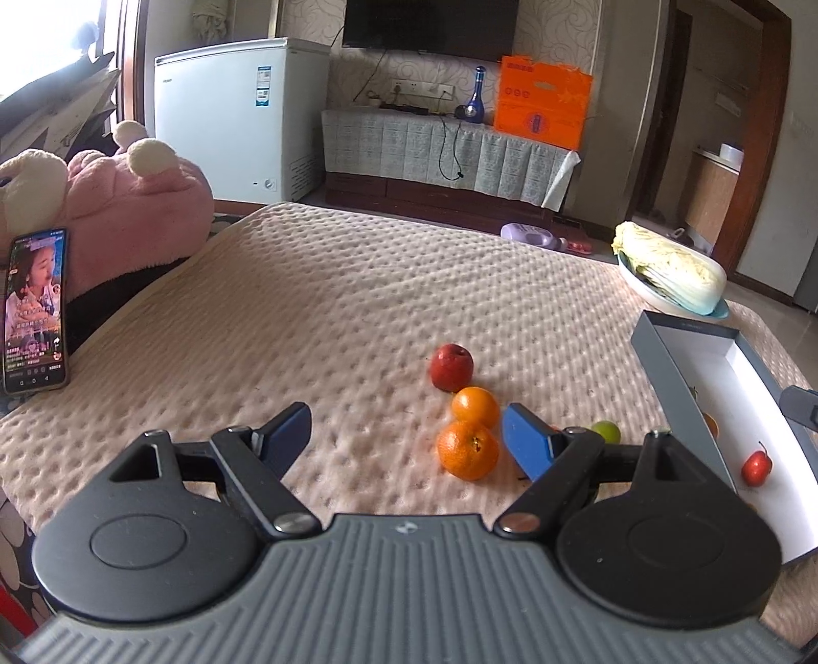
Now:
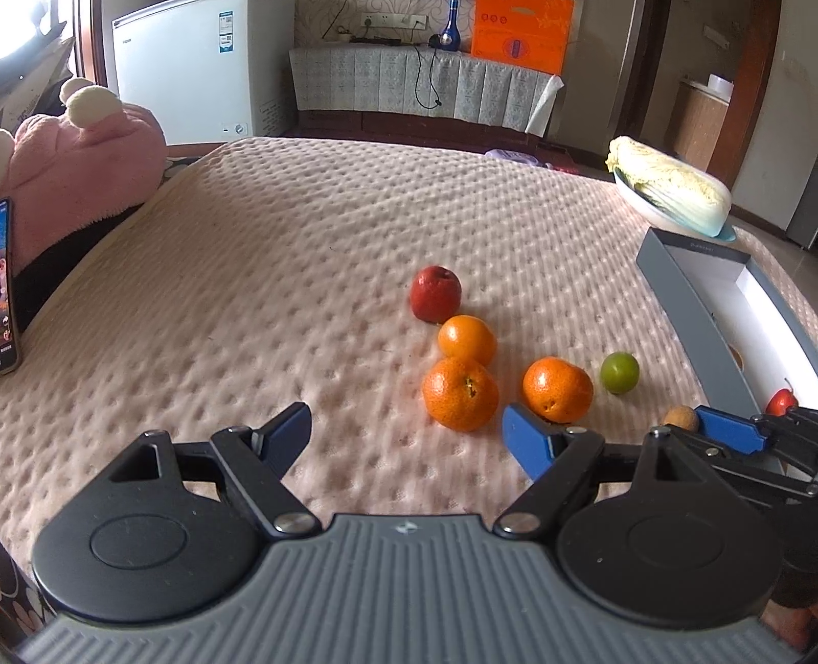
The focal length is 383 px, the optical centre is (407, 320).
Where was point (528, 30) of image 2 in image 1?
[548, 105]
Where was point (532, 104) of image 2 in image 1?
[549, 179]
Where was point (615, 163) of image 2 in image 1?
[619, 246]
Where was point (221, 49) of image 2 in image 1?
[257, 103]
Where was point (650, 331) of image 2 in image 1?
[636, 403]
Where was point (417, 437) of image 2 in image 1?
[431, 483]
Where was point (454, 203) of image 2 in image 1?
[471, 285]
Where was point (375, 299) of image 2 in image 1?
[400, 368]
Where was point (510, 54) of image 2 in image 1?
[531, 129]
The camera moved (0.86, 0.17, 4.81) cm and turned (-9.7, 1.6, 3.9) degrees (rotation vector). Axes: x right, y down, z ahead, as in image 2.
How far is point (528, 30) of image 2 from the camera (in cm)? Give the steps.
Same point in image 1: (548, 105)
Lens distortion: too large to triangulate
Depth ≈ 119.4 cm
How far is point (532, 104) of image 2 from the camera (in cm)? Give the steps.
Same point in image 1: (549, 179)
Lens distortion: too large to triangulate
Depth ≈ 143.1 cm
